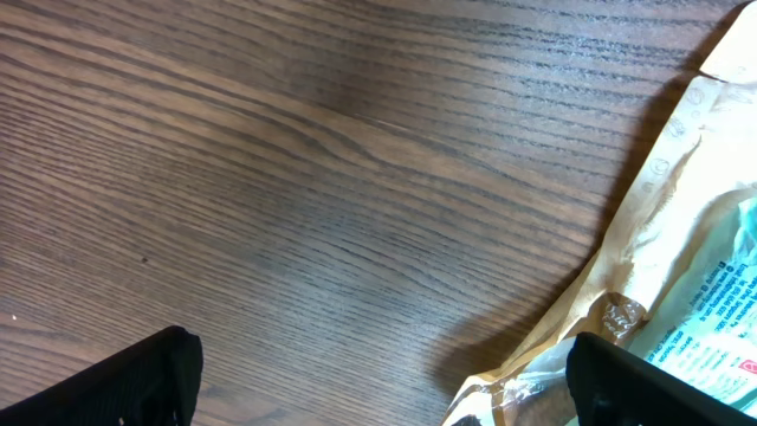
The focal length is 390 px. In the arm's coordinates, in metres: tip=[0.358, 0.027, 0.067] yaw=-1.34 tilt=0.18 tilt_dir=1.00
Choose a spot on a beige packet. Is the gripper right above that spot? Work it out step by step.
Beige packet: at (698, 173)
Where the gripper would land: (400, 238)
Gap right in the picture ≈ 0.100 m
Gap up in the picture ≈ 0.036 m
Picture right, in the arm's axes = (cos(yaw), sin(yaw)) = (cos(-1.34), sin(-1.34)) = (0.229, -0.973)
Picture up, in the arm's axes = (-sin(yaw), cos(yaw)) = (0.973, 0.229)
Move = gap right * picture right + gap up * picture up = 0.100 * (0.229, -0.973) + 0.036 * (0.973, 0.229) = (0.058, -0.089) m
Goal = tip + move = (0.358, 0.027) + (0.058, -0.089) = (0.416, -0.062) m
Length of the move = sqrt(0.058^2 + (-0.089)^2) = 0.106 m
Lined up (within 0.02 m)? 0.106 >= 0.02, so no
